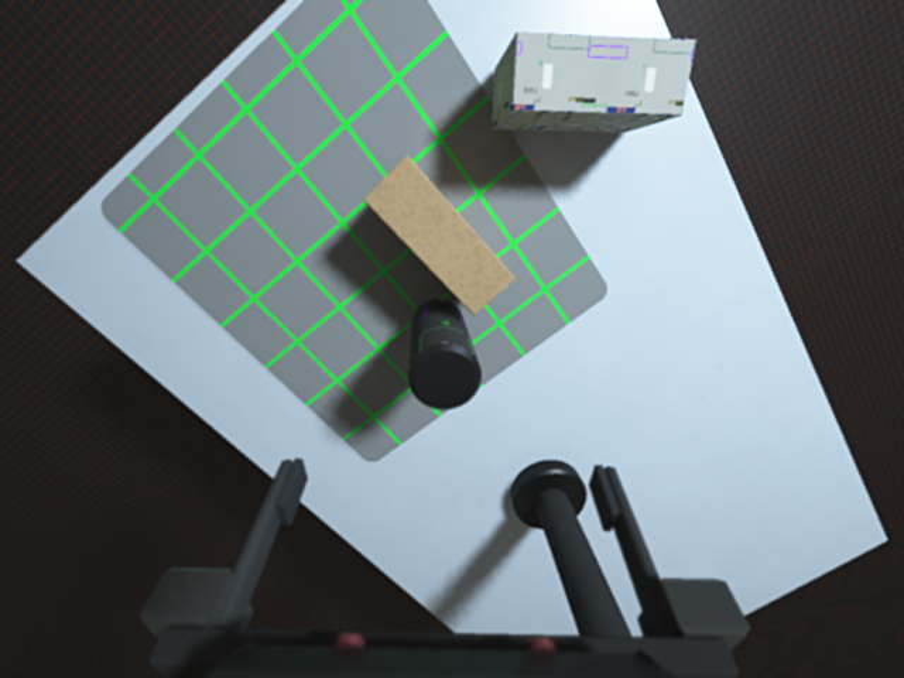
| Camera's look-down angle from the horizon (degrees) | 70 degrees |
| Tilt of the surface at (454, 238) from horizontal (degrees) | 0 degrees |
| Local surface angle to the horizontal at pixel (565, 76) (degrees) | 0 degrees |
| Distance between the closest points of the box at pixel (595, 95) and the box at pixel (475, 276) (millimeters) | 72 millimeters |
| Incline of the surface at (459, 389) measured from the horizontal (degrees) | 0 degrees |
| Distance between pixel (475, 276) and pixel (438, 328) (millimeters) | 51 millimeters |
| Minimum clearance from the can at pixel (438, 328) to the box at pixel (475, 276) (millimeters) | 14 millimeters |
